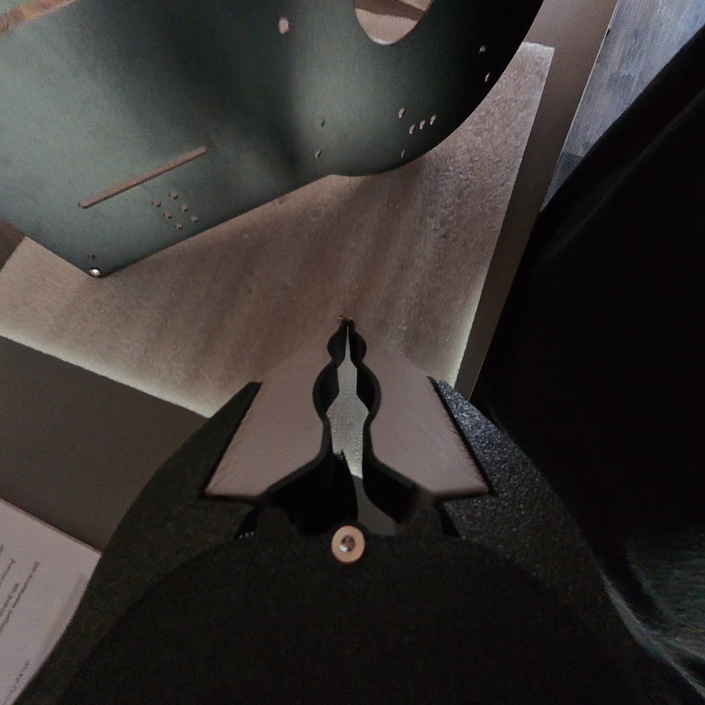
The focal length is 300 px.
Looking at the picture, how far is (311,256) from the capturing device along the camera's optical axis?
0.18 meters

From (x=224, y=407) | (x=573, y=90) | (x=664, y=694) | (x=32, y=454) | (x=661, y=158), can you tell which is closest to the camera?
(x=664, y=694)

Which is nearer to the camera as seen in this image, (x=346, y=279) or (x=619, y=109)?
(x=346, y=279)

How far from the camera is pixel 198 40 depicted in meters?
0.11

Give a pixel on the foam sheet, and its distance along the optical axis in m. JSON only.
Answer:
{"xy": [267, 297], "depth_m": 0.173}

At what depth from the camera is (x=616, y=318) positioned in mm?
117

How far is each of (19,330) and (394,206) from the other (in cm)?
23.8

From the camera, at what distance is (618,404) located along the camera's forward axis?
0.384 ft

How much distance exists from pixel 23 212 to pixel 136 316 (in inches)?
2.47

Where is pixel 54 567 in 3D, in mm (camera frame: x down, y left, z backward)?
(106, 147, -146)

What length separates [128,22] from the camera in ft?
0.33

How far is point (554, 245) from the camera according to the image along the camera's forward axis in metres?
0.16

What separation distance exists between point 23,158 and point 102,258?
58 mm

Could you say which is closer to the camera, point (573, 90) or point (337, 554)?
point (337, 554)

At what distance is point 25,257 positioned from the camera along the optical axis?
18.8cm

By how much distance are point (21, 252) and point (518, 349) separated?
31.0 centimetres

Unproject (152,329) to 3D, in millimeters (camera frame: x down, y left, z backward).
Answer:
(-13, 116, -172)

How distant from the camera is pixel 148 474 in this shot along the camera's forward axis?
0.507ft
